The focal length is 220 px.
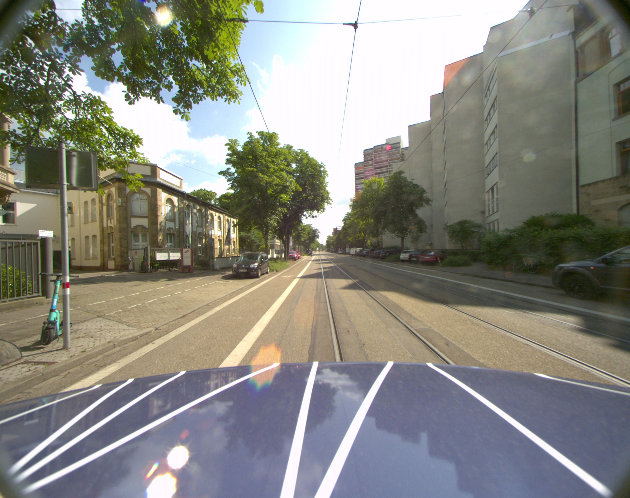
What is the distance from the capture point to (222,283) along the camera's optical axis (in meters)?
12.4

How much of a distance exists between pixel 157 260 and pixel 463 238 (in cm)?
2965

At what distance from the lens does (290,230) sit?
3161 cm

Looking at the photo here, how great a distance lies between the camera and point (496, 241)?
14149 millimetres

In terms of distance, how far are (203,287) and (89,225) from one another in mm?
20727

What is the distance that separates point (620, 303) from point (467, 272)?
27.2 feet

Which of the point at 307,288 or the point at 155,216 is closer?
the point at 307,288

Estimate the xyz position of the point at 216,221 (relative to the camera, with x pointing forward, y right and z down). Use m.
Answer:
(31.74, -14.32, -4.28)

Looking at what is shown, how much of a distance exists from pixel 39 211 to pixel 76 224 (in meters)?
5.77

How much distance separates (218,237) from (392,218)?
956 inches

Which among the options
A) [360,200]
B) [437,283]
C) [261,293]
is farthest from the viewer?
[360,200]

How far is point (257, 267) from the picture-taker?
1410 cm

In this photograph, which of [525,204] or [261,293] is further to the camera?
[525,204]

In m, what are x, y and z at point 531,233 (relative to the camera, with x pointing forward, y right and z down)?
(12.28, 11.95, -1.00)

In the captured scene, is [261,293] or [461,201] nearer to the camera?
[261,293]

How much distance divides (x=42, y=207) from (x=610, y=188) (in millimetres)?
50216

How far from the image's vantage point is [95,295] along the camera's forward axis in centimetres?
887

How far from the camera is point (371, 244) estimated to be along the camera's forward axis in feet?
251

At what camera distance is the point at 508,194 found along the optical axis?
2098 centimetres

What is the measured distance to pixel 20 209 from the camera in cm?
2396

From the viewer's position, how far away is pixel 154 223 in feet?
65.2

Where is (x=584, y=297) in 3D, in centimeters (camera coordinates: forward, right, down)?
(621, 753, 128)

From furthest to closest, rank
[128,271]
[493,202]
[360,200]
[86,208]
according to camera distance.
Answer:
[360,200] → [493,202] → [86,208] → [128,271]
